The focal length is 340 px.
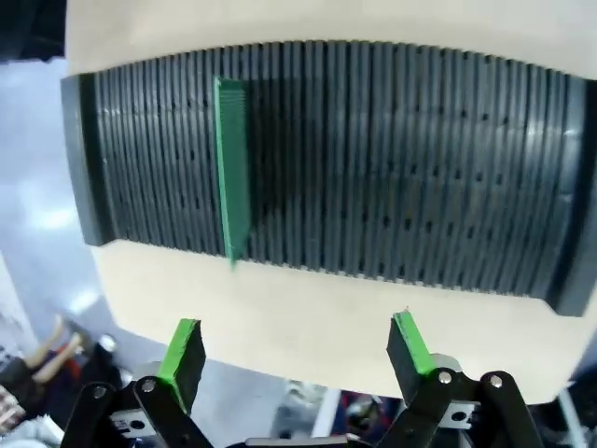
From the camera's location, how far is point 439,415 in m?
0.077

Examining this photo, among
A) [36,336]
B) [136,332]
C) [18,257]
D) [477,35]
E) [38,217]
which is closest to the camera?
[477,35]

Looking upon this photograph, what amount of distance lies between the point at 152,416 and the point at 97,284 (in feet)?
6.755

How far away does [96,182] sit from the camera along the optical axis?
293 millimetres

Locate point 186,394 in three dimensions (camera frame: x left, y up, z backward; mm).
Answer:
(40, -59, -106)

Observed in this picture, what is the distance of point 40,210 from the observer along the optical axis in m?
1.684

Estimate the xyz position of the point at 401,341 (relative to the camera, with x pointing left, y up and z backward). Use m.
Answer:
(-0.039, -0.042, -0.119)

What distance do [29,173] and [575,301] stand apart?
238.2 centimetres

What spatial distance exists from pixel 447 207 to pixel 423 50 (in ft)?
0.365

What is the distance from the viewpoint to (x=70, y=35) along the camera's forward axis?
27.6 centimetres

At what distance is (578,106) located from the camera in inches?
6.51

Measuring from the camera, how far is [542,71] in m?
0.169

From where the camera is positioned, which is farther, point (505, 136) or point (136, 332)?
point (136, 332)

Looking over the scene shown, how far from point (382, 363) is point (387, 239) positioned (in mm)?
145

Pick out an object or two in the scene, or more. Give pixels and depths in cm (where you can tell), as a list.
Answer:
- thin green rectangular PCB (231,168)
- long black ribbed plastic rack (401,159): 22.5 cm

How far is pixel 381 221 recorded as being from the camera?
24.4cm

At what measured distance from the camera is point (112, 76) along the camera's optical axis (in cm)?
25.8

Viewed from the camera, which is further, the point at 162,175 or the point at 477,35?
the point at 162,175
